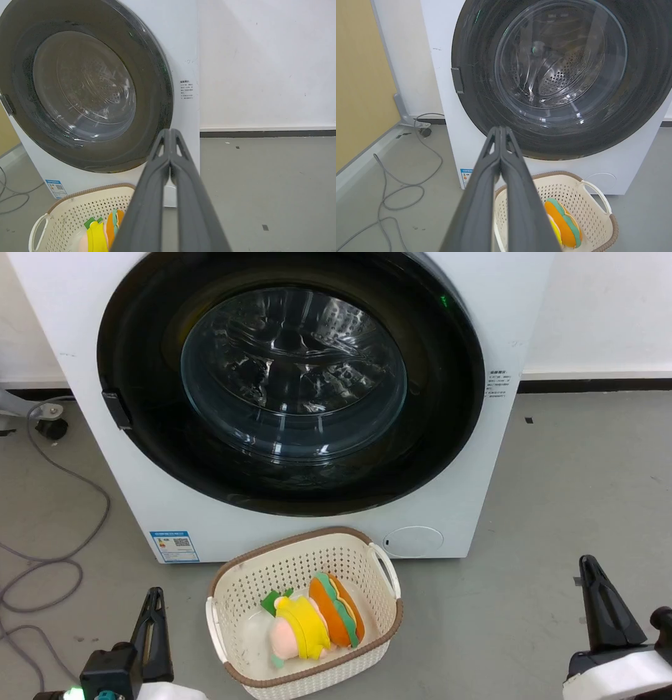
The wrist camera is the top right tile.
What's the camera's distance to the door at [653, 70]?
Close to 35.0 centimeters.

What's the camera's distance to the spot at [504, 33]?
Close to 38.0 centimeters.

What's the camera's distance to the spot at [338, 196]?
Close to 71.1 centimeters.

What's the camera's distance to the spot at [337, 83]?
Close to 69.0 centimeters.

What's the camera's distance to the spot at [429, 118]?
Close to 115.5 centimeters.

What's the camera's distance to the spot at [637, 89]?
Close to 37.8 centimeters.

